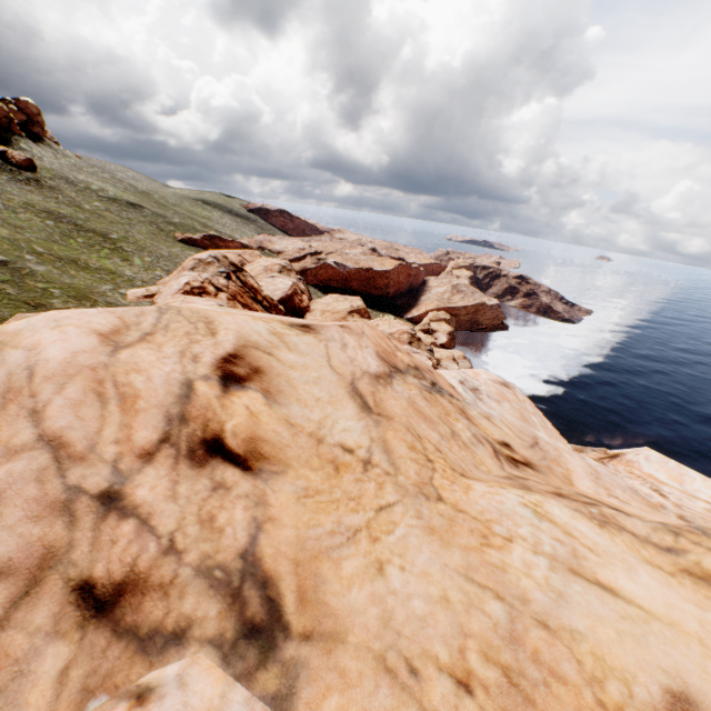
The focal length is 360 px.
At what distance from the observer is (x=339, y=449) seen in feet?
18.3

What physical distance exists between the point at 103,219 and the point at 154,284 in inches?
924

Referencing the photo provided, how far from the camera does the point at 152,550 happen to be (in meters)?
3.30

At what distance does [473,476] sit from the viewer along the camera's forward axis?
6.73 metres

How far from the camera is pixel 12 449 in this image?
374 cm

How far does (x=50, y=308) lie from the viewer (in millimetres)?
31250

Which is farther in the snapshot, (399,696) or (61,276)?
(61,276)

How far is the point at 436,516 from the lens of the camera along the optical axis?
5.16 meters

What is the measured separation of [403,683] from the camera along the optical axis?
122 inches

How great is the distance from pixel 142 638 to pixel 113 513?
1.18m

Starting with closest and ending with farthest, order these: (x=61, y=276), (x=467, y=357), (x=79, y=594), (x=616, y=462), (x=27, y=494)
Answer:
(x=79, y=594), (x=27, y=494), (x=616, y=462), (x=61, y=276), (x=467, y=357)

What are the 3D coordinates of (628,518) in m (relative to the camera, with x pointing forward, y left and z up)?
(6.33, -4.86, -2.90)

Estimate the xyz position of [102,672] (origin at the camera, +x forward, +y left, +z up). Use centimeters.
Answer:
(257, 183, -230)

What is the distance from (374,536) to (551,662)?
82.9 inches

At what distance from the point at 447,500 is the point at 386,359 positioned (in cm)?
422

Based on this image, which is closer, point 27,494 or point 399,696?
point 399,696

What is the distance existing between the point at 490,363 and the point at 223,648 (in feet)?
232

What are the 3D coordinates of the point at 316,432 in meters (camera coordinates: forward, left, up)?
(5.64, 0.63, -1.23)

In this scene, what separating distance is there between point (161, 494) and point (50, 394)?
1.93 meters

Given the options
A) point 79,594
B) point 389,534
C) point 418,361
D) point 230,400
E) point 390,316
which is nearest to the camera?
point 79,594

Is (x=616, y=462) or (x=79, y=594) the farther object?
(x=616, y=462)

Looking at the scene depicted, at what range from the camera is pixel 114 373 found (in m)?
4.89

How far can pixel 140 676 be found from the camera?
8.54 ft
